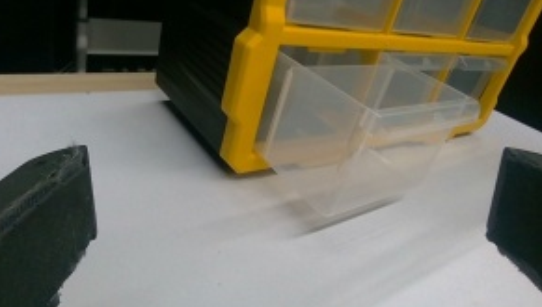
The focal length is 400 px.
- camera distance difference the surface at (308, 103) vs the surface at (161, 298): 5.1 cm.
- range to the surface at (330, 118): 24.2 cm.
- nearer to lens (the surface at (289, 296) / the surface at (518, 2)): The surface at (289, 296).
